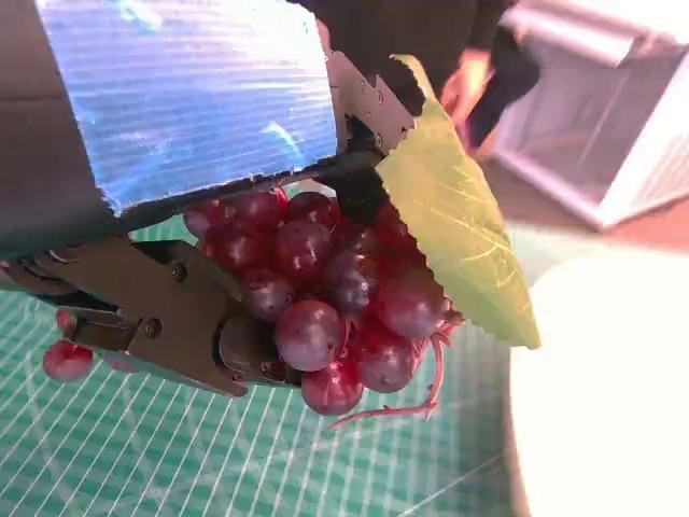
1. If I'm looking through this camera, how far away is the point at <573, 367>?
26 centimeters, roughly.
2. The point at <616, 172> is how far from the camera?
It's roughly 157 centimeters from the lens.
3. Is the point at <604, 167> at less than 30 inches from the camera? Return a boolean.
false
